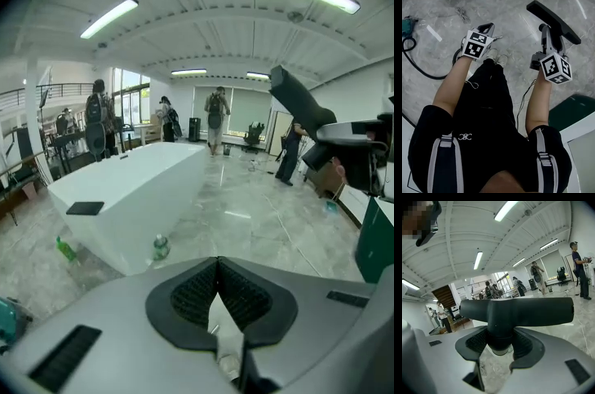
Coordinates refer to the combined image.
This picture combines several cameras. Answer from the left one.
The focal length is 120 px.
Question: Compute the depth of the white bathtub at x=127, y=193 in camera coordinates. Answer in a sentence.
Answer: The distance from the camera to the white bathtub at x=127, y=193 is 0.53 meters.

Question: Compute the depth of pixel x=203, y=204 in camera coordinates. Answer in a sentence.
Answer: The distance from the camera to pixel x=203, y=204 is 1.37 meters.

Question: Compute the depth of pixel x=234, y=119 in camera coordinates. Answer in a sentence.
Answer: The distance from the camera to pixel x=234, y=119 is 3.98 meters.

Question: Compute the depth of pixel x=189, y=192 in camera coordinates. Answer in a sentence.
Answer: The distance from the camera to pixel x=189, y=192 is 1.26 meters.

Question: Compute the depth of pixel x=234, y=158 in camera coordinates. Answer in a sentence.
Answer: The distance from the camera to pixel x=234, y=158 is 2.94 meters.

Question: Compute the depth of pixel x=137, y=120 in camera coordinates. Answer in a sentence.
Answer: The distance from the camera to pixel x=137, y=120 is 4.71 meters.

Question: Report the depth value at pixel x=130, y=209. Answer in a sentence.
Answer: Along the camera's viewing axis, pixel x=130, y=209 is 0.55 meters out.

